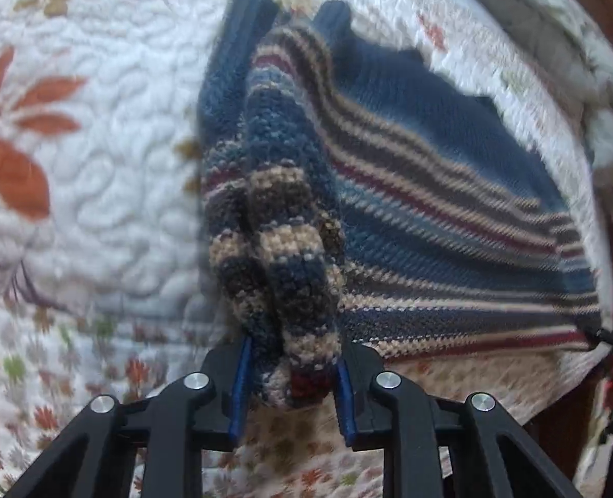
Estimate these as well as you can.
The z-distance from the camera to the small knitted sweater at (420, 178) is 208 mm.
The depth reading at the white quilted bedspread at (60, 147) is 120 mm.
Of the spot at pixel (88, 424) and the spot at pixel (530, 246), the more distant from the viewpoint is the spot at pixel (530, 246).
